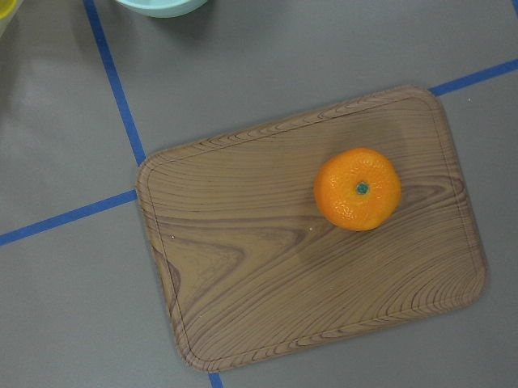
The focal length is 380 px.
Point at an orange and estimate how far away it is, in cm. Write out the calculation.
Location: (357, 187)
Edges: (319, 209), (395, 171)
Apparent span = √((395 - 319)² + (209 - 171)²) = 85 px
True span ≈ 6.9 cm
Depth = focal length · true span / apparent span = 380 · 6.9 / 85 = 30.8 cm
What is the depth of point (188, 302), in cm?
34.6
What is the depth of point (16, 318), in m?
0.360
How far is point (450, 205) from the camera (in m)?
0.348
